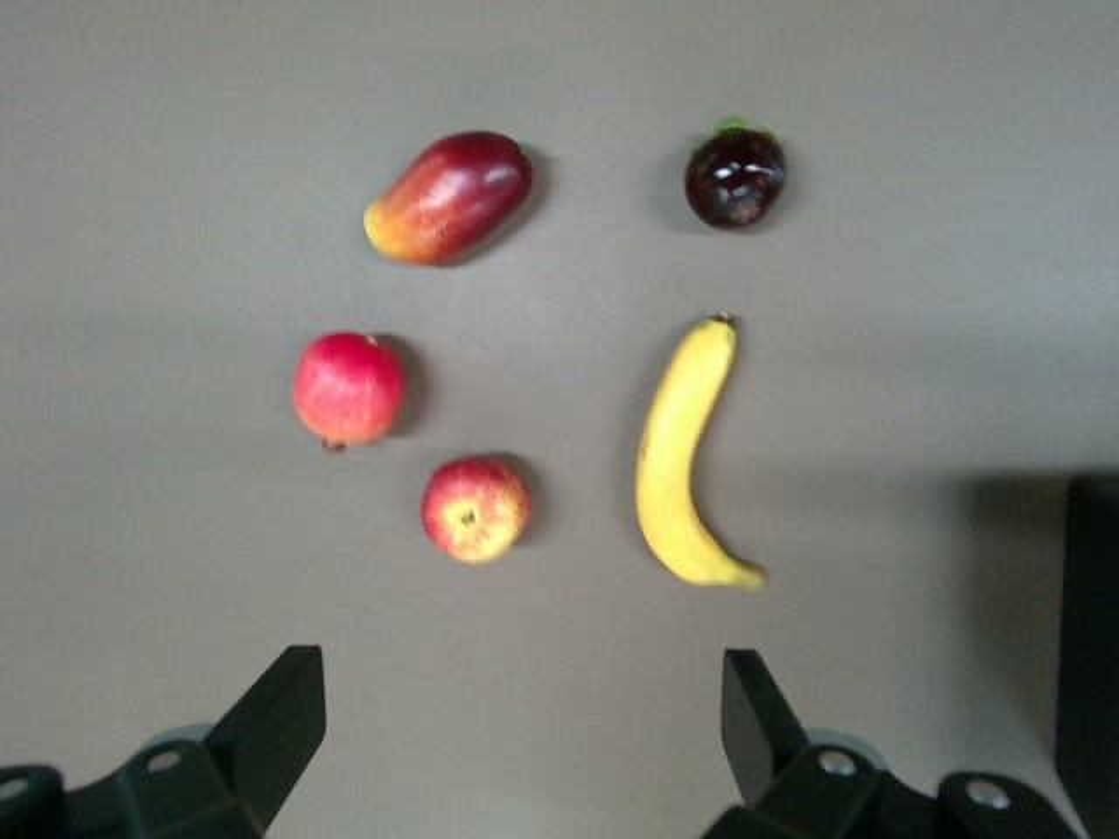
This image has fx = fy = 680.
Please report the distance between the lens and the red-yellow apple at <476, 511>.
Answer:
45.8 cm
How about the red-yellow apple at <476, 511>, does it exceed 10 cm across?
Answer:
no
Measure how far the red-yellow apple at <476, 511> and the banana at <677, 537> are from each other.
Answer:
13.7 cm
